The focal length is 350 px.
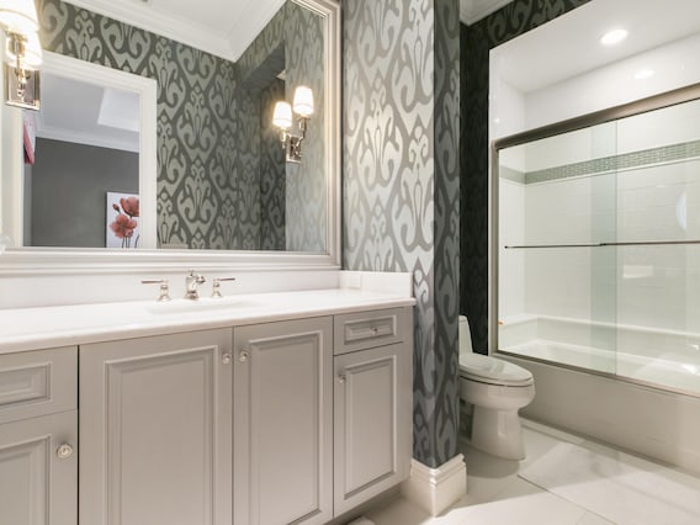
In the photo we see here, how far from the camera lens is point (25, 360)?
745 mm

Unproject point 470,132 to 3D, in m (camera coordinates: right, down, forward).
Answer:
(0.85, -0.92, 2.51)

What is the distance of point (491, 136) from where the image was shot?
243 centimetres

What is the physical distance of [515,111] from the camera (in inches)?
113

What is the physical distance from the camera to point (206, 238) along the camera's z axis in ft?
5.11

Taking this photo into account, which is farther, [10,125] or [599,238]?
[599,238]

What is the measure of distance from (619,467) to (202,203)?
2.37 metres

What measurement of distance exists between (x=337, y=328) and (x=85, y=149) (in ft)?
3.73

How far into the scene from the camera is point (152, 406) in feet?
2.91

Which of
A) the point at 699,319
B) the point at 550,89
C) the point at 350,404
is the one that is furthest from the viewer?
the point at 550,89

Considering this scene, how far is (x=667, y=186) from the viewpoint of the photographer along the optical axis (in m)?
2.40

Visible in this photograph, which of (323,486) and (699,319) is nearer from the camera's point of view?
(323,486)

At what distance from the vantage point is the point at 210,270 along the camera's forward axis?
5.04 feet

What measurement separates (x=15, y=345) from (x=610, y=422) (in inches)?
103

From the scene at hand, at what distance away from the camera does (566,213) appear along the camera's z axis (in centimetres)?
275

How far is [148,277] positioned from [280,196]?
71 centimetres

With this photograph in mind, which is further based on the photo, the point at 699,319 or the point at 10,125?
the point at 699,319

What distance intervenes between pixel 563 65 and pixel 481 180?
1.09 m

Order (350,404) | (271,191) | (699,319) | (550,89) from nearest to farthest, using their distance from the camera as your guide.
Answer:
(350,404) < (271,191) < (699,319) < (550,89)

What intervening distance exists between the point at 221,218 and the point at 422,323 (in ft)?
3.30

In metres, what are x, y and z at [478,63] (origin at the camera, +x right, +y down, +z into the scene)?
(0.89, -1.38, 2.45)

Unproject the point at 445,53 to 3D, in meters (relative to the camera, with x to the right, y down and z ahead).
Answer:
(0.40, -0.88, 1.49)

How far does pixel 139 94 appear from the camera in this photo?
141cm
